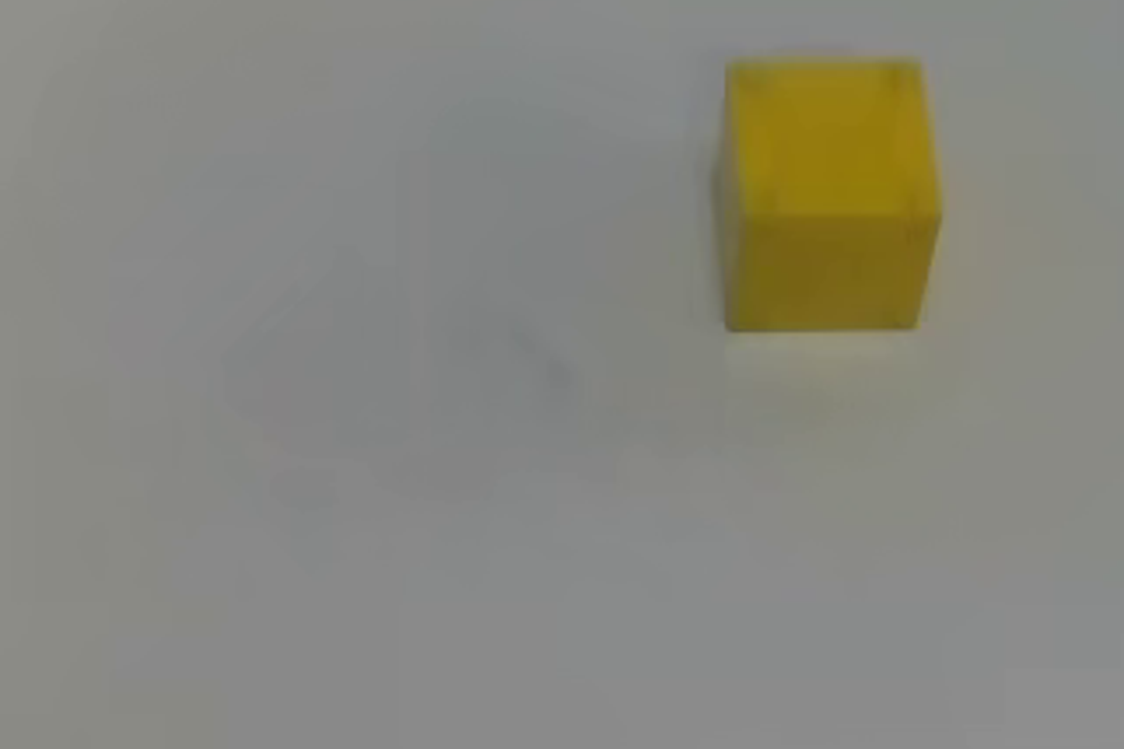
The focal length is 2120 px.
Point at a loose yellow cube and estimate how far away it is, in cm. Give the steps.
Location: (831, 194)
Endpoints: (831, 61), (831, 330)
Apparent size = 330 - 61 = 269 px
Physical size ≈ 5.5 cm
Distance from the camera = focal length × physical size / apparent size = 2120 × 5.5 / 269 = 43.3 cm
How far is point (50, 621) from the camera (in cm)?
39.0
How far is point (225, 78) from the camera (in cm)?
47.3
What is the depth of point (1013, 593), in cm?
40.9
